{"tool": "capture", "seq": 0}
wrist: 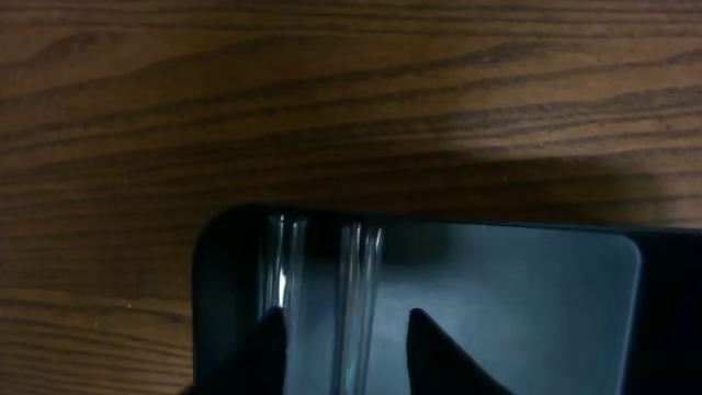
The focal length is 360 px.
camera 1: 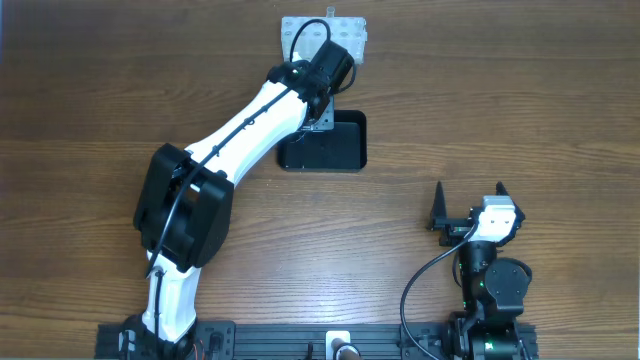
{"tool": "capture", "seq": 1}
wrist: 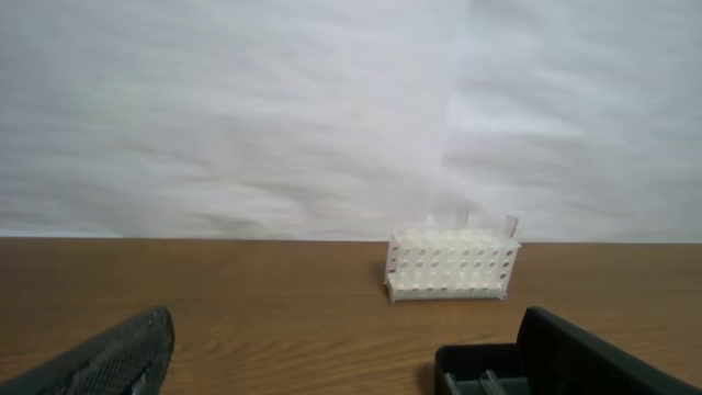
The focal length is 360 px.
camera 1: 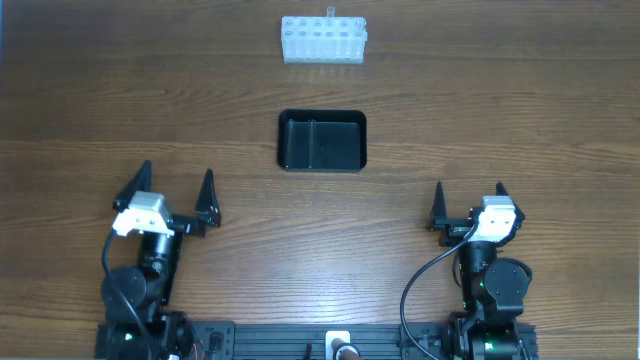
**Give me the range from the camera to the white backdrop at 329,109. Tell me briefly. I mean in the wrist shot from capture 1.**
Depth: 59.2 cm.

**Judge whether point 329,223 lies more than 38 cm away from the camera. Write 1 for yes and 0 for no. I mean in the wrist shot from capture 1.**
1

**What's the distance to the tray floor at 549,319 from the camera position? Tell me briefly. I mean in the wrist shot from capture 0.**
Depth: 15.7 cm.

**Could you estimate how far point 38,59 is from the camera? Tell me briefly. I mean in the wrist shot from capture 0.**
Estimated at 16.1 cm.

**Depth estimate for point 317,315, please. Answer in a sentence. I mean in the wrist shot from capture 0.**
It's about 16.2 cm away.

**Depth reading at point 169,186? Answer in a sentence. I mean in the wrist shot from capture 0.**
I'd say 16.3 cm.

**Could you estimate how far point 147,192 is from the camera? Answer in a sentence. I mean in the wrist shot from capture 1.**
It's about 60.7 cm away.

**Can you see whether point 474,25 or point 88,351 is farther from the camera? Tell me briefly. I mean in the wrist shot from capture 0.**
point 88,351

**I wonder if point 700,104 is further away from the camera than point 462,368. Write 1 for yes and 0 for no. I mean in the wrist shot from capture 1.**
1

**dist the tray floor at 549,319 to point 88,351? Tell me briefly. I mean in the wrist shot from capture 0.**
Looks like 22.0 cm.

